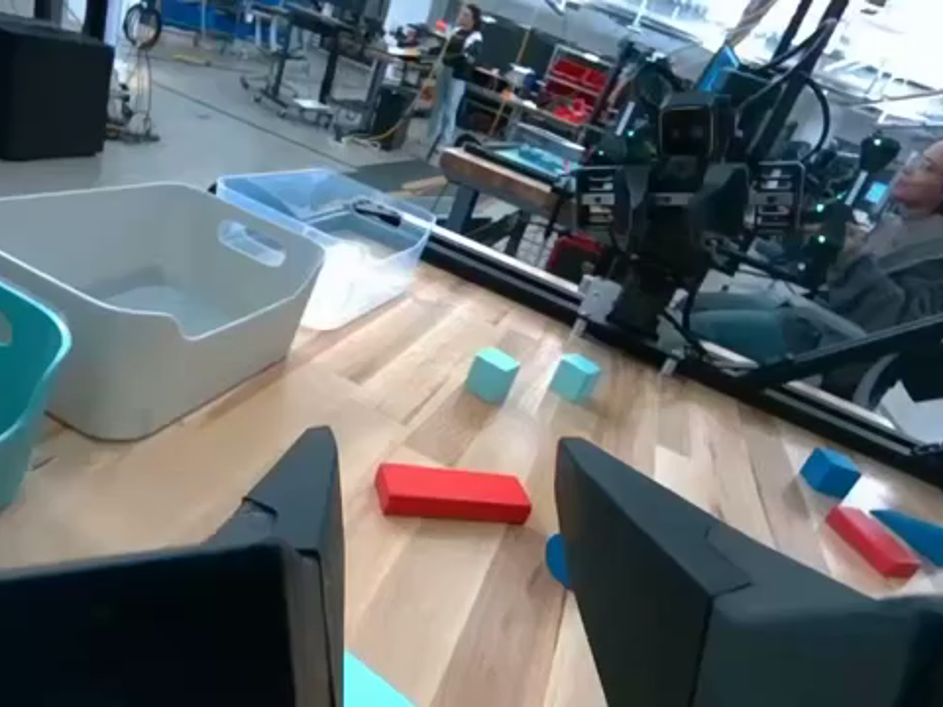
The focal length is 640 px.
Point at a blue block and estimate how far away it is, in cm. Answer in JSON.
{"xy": [832, 472], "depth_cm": 54.8}
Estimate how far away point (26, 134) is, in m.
2.609
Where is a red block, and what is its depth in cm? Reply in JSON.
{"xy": [425, 491], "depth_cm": 35.1}
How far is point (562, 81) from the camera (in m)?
3.428
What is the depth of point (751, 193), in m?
0.552
